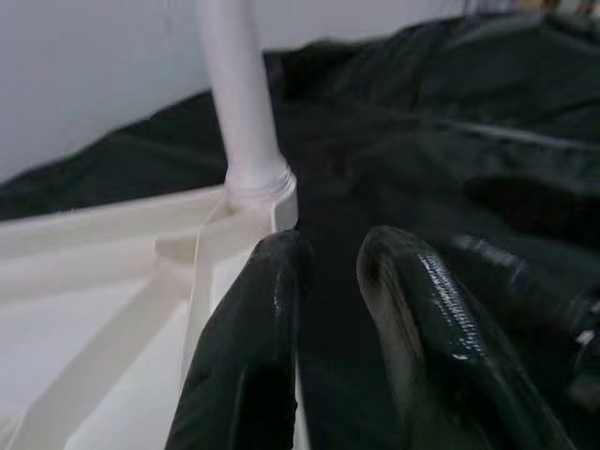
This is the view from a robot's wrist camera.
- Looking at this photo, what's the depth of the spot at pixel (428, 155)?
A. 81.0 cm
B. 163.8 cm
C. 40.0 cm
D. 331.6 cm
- C.
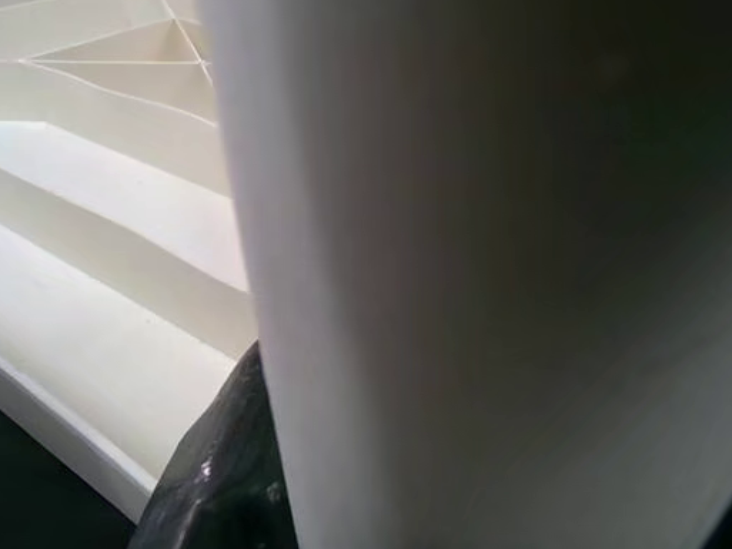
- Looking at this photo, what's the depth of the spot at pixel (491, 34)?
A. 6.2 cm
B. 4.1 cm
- B.
